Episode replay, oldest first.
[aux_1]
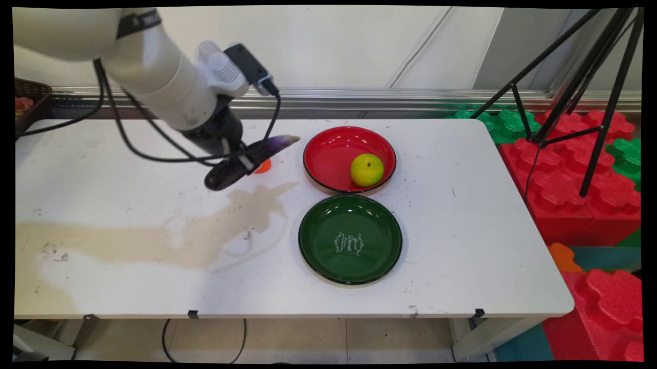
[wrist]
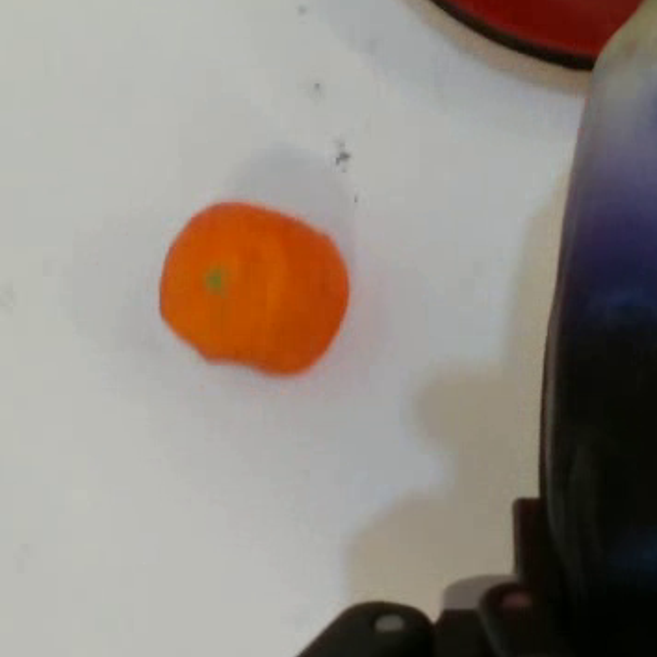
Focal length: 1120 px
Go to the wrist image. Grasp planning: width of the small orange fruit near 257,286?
about 67 millimeters
